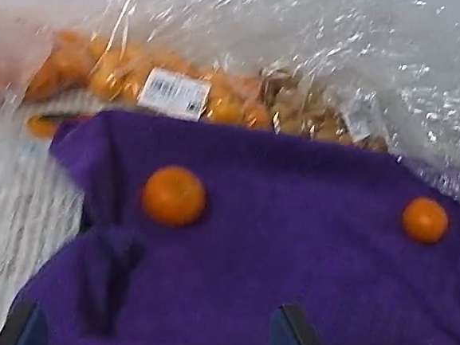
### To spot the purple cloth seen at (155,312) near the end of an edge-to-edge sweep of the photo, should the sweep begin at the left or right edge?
right

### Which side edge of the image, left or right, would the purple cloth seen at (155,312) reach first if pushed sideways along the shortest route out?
left

